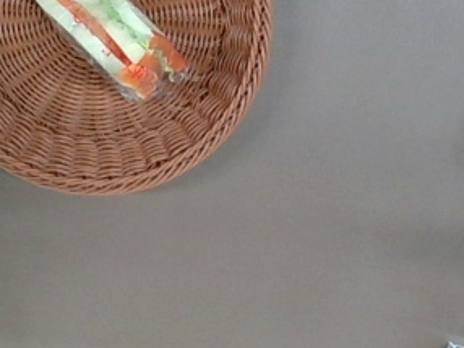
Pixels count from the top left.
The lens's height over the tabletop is 580 mm.
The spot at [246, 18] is 45 mm above the tabletop.
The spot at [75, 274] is 0 mm above the tabletop.
